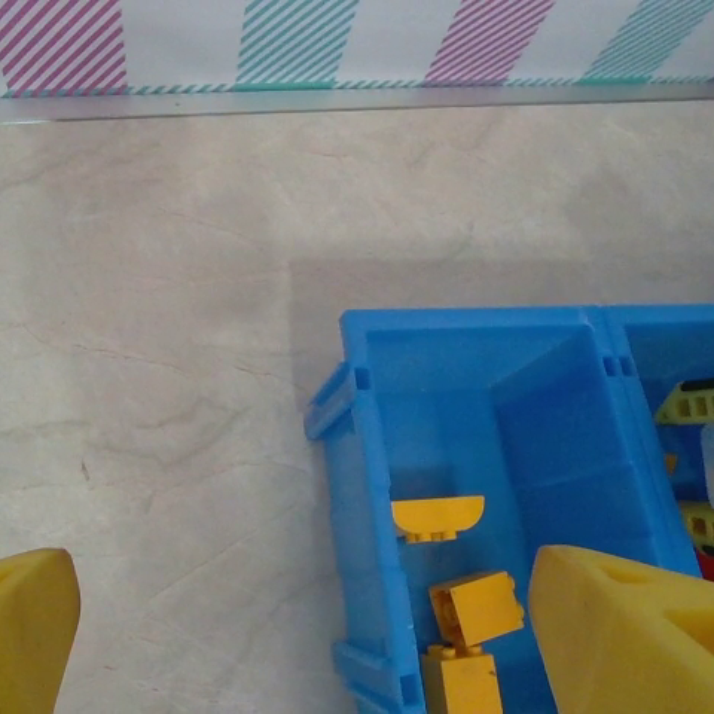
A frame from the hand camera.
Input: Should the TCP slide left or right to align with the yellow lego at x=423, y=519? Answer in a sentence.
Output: The side of the gripper that the yellow lego at x=423, y=519 is on is the right.
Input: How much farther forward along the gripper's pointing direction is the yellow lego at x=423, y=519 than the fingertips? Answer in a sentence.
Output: The gripper's remaining advance to be level with the yellow lego at x=423, y=519 is 18.9cm.
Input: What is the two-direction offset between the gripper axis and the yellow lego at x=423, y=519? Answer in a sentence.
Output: In the tool frame, pointing the fingers straight at the yellow lego at x=423, y=519 calls for a shift of 7.1cm to the right and 15.5cm down.
